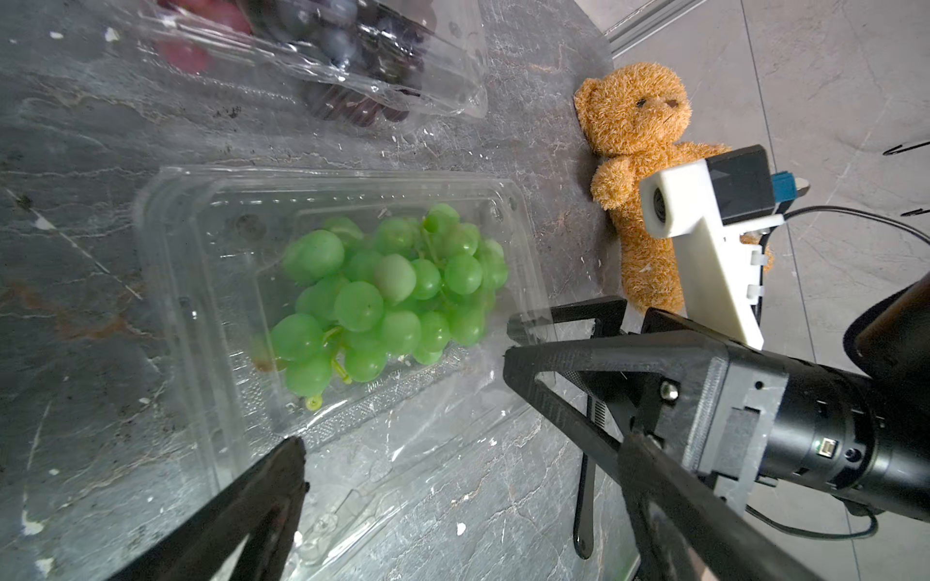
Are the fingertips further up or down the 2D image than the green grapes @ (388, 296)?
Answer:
Down.
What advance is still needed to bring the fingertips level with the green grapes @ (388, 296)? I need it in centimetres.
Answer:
4.9 cm.
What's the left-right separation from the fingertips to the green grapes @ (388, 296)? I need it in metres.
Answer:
0.030 m to the left.
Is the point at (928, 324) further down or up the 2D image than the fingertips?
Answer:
Up.
